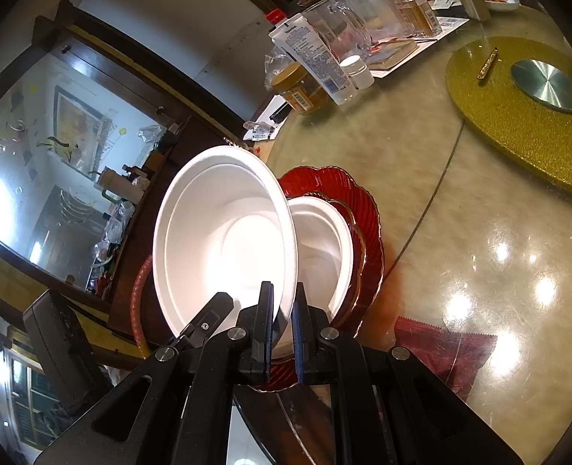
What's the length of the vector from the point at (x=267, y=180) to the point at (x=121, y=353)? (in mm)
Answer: 1056 millimetres
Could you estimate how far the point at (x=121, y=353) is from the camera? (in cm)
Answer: 70.5 centimetres
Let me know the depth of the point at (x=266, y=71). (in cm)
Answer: 55.3 centimetres
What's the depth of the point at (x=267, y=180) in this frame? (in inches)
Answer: 4.6 inches
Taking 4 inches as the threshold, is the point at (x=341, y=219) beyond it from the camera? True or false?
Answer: True
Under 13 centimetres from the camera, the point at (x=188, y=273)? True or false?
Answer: False
